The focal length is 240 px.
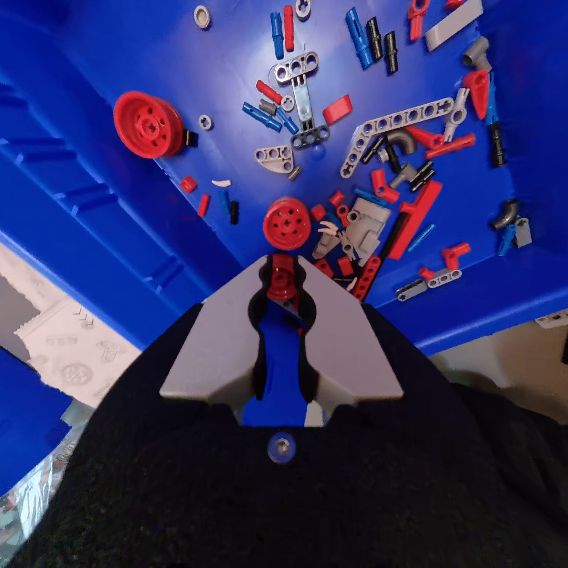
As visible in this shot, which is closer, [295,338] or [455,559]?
[455,559]

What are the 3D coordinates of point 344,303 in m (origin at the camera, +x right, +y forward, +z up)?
(0.024, 0.096, -0.008)

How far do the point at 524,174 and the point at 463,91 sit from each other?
0.06 m

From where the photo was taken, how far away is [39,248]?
3.44 inches

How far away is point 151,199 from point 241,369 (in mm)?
122

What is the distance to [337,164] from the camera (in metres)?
0.15

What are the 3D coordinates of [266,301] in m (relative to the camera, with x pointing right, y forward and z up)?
(-0.007, 0.100, -0.007)

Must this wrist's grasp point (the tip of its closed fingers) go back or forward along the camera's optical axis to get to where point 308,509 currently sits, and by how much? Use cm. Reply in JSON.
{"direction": "back", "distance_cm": 11.1}

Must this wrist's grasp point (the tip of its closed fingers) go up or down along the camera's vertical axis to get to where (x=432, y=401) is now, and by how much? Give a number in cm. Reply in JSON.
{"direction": "down", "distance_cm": 4.5}

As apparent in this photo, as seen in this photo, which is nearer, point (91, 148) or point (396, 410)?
point (396, 410)

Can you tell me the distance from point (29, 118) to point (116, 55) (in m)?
0.06

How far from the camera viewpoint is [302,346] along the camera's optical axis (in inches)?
3.07

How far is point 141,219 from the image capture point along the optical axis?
12.8cm

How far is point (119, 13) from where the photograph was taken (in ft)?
0.41

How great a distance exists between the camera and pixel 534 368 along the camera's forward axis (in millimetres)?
230

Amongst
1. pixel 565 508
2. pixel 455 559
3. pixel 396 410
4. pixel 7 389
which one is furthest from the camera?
pixel 7 389

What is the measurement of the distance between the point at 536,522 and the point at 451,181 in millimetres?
191

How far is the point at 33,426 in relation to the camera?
0.867 ft

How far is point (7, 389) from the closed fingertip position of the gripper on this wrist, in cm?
34.4

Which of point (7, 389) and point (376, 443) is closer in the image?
point (376, 443)

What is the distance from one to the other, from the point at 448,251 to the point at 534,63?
9.9cm

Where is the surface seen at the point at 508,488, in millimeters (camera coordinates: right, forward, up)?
(134, 142, -122)

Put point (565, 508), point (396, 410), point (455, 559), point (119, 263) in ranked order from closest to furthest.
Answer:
point (455, 559) < point (396, 410) < point (119, 263) < point (565, 508)

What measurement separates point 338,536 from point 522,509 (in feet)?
0.56

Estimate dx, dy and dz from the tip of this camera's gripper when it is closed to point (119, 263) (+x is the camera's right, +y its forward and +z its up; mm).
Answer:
(-76, -43, -5)

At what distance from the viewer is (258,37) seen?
0.12 m

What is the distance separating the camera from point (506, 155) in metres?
0.14
